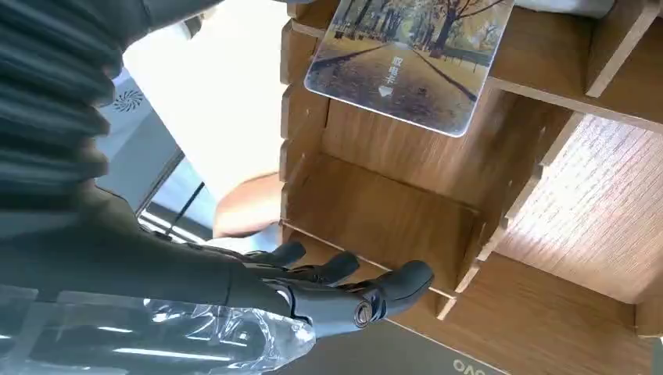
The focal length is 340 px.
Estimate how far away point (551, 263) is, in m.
0.200
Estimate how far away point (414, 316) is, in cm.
19.1
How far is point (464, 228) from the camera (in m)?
0.191
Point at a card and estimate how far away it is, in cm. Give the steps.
Position in the image: (410, 54)
Opposite edges: (331, 20), (487, 70)
Size in the image = √((487 − 331)² + (70 − 20)²) = 164 px
Actual size ≈ 6.1 cm
Distance from the camera = focal length × actual size / size in the image = 340 × 6.1 / 164 = 12.6 cm
